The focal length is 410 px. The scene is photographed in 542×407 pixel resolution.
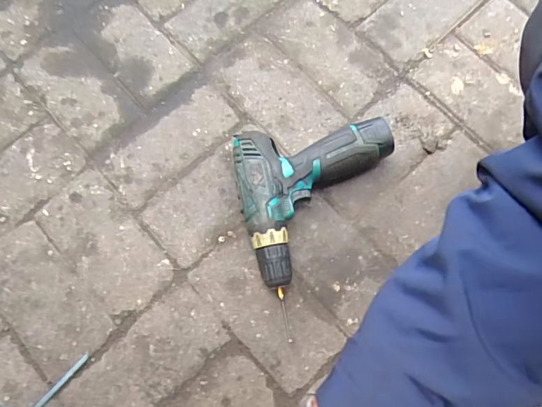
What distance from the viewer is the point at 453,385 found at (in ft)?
0.743

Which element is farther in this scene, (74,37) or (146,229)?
(74,37)

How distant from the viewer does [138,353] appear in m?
0.497

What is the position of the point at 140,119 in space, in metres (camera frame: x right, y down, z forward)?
(-0.182, -0.118, 0.578)

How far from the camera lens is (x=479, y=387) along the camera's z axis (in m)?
0.225

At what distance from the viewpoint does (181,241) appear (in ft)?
1.735

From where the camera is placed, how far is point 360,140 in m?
0.497

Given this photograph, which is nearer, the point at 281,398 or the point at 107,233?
the point at 281,398

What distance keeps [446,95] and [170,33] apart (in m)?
0.402

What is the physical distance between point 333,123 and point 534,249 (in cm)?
36.2

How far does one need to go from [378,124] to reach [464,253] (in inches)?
11.49

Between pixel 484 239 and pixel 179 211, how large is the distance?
0.380m

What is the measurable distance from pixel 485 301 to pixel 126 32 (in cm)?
58.6

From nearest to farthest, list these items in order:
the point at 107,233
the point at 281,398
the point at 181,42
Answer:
the point at 281,398
the point at 107,233
the point at 181,42

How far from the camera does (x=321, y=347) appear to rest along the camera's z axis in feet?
1.617

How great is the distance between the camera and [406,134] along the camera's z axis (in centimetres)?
55.1

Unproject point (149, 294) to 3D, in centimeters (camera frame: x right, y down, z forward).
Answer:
(-15.2, 11.4, 51.5)

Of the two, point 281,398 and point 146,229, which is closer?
point 281,398

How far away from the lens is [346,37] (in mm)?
596

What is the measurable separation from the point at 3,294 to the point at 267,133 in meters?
0.395

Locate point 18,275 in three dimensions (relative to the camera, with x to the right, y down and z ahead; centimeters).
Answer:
(-32.1, 9.1, 52.5)

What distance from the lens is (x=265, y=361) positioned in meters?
0.493

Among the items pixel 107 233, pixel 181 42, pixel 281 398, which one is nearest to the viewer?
pixel 281 398
